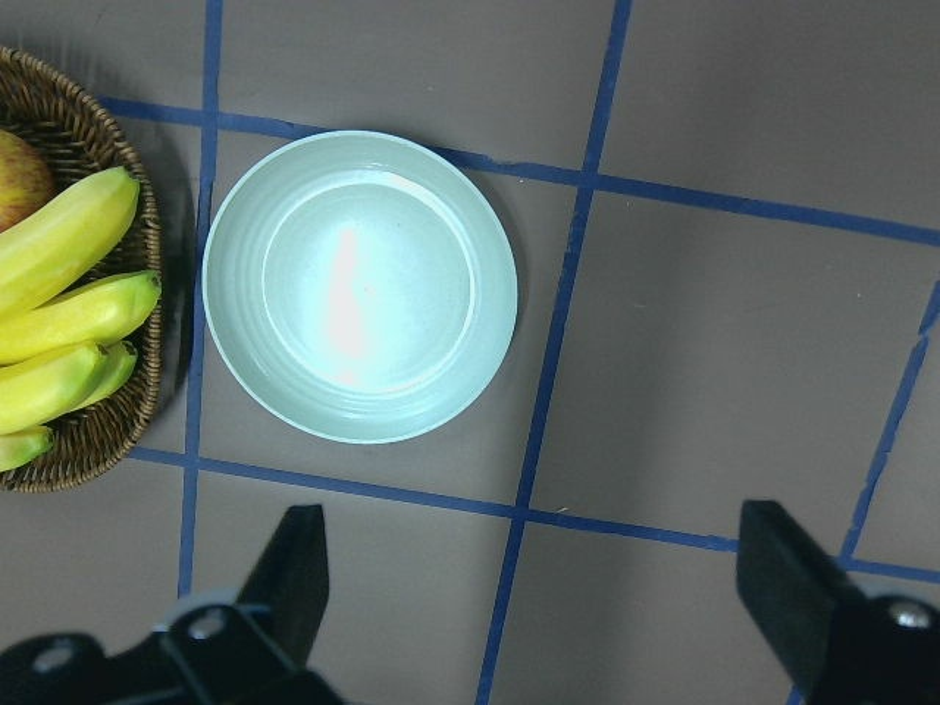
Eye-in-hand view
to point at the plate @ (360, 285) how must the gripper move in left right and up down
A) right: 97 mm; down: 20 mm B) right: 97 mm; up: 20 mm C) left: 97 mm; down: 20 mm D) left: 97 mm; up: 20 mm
D
